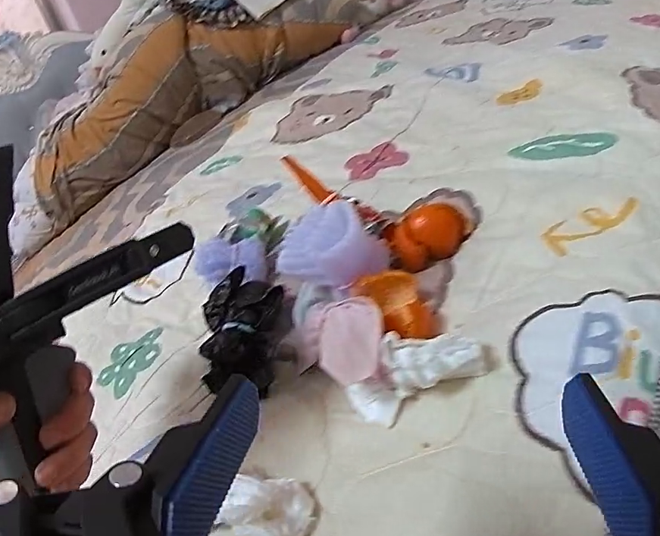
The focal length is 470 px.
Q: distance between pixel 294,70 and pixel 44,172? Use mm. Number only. 848
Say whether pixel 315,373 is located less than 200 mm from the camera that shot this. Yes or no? no
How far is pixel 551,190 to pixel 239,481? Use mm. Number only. 321
